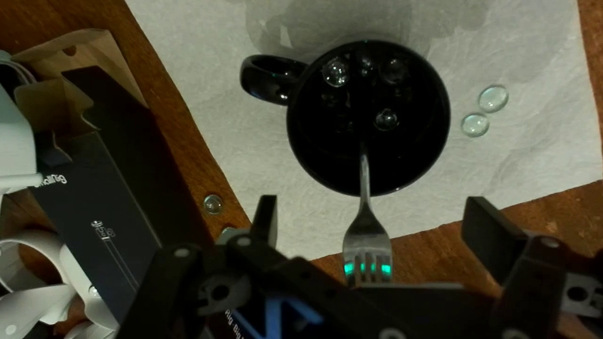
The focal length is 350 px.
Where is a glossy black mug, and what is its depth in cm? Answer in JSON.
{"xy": [320, 157], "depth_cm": 19.9}
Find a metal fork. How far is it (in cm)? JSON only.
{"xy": [367, 233], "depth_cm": 17.2}
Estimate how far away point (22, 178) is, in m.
0.219
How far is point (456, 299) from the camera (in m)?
0.091
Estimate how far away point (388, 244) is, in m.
0.171
